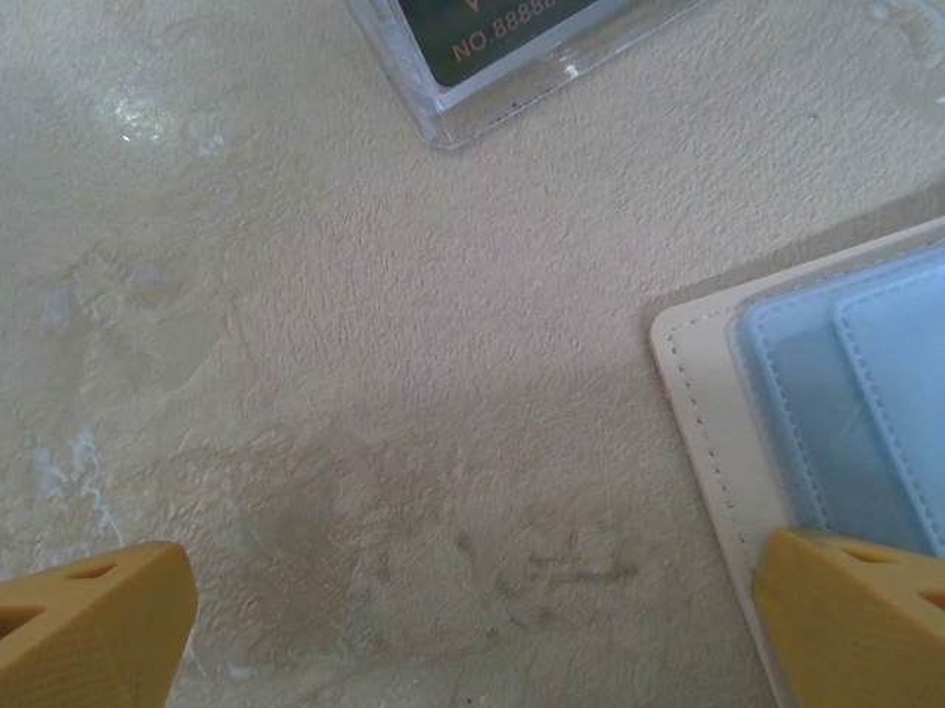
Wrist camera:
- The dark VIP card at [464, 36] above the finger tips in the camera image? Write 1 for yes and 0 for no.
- 1.
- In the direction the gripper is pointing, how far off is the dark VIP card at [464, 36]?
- That'd be 3.2 cm.
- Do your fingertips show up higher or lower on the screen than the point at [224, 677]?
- In the photo, the fingertips appear higher than the point at [224, 677].
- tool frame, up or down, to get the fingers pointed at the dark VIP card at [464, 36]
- Move the gripper up.
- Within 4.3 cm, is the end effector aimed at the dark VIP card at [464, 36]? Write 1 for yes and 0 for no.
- 0
